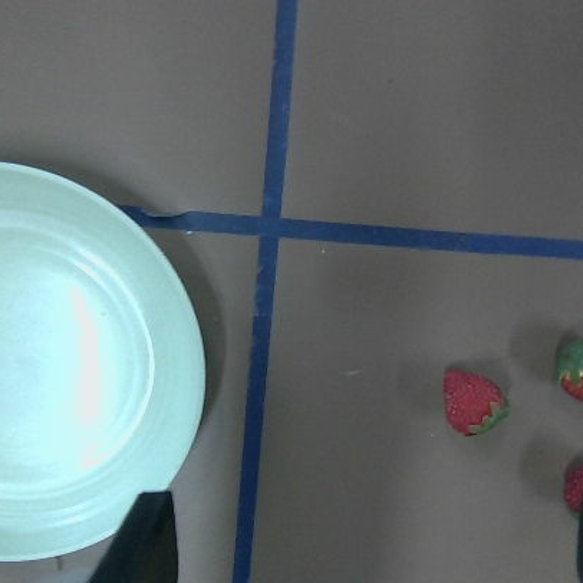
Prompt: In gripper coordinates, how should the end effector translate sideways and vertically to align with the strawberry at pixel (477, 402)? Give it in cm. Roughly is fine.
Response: right: 6, then down: 3

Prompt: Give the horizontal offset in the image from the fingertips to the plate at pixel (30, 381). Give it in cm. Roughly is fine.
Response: left: 17

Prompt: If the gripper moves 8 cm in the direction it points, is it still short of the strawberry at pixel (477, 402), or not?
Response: yes

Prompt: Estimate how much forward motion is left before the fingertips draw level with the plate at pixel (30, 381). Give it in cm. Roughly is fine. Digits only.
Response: 18

